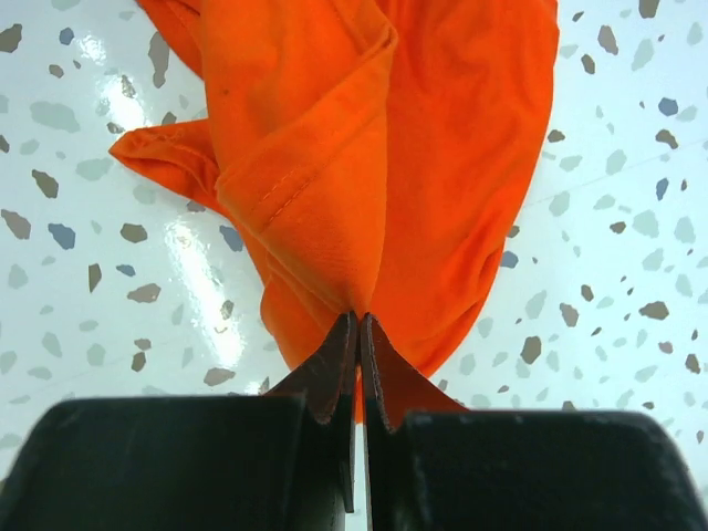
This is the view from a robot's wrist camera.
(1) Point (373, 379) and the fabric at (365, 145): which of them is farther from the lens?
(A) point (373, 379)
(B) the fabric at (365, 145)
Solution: B
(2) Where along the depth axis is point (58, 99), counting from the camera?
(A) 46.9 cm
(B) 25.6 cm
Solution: B
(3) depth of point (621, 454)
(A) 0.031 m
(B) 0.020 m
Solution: A
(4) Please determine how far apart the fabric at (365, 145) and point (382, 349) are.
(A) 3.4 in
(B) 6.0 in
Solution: A
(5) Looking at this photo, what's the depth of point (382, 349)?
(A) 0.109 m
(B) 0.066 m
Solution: A
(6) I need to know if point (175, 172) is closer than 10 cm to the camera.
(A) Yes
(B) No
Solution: B
